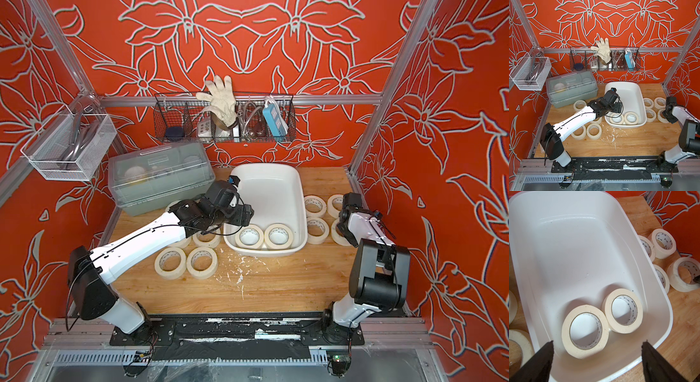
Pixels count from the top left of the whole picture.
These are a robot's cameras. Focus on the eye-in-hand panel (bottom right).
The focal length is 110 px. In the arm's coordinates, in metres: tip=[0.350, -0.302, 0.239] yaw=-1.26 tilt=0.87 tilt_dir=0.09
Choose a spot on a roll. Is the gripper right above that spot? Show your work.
Roll: pixel (584, 309)
Spot straight below the gripper: (575, 336)
Offset right in the picture ≈ 0.015 m
Offset up in the picture ≈ 0.059 m
Picture right, in the arm's axes = (cos(yaw), sin(yaw)) = (cos(-1.26), sin(-1.26)) = (0.306, -0.952)
Picture up, in the arm's axes = (-sin(yaw), cos(yaw)) = (0.952, 0.306)
Move = offset right * picture right + offset up * picture up = 0.015 * (0.306, -0.952) + 0.059 * (0.952, 0.306) = (0.061, 0.004) m
Goal = tip + move = (0.350, -0.302) + (0.061, 0.004) = (0.411, -0.298) m
Distance to move = sqrt(0.061^2 + 0.004^2) = 0.061 m
Lined up (within 0.02 m)? 0.061 >= 0.02, so no
